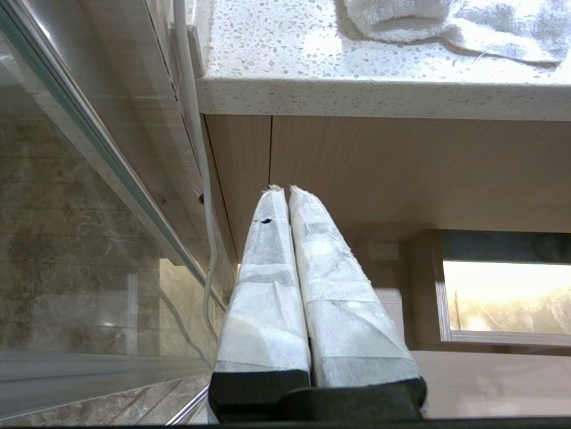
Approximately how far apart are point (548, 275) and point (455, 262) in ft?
0.639

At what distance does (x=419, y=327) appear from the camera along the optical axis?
734 millimetres

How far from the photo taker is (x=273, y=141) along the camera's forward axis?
351 mm

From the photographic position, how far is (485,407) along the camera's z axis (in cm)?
77.6

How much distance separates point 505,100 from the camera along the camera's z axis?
27.7 centimetres

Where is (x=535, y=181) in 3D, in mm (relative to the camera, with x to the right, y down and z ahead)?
(261, -34, 440)

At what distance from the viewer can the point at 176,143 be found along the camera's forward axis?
279mm

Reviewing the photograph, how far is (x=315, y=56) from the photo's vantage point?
258 mm

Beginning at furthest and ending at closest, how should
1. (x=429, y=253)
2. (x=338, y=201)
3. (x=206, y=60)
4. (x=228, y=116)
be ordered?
(x=429, y=253) > (x=338, y=201) > (x=228, y=116) > (x=206, y=60)

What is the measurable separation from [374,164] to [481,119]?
102 mm

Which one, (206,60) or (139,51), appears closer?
(139,51)

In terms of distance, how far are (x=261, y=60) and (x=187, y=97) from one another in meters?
0.054

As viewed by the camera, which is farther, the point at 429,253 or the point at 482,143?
the point at 429,253

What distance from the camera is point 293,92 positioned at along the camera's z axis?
260 millimetres

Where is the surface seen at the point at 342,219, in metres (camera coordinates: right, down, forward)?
(0.076, 0.008, 0.569)

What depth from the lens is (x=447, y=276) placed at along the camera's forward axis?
84.8 centimetres

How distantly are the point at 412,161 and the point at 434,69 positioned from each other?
0.137 m

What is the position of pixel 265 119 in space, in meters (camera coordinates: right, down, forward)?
(-0.019, -0.077, 0.317)

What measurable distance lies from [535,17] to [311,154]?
0.188 m

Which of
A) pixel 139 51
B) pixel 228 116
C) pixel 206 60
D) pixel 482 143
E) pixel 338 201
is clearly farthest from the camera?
pixel 338 201

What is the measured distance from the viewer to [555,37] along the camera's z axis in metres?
0.273

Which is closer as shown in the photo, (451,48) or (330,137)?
(451,48)

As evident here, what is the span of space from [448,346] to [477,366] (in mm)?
60
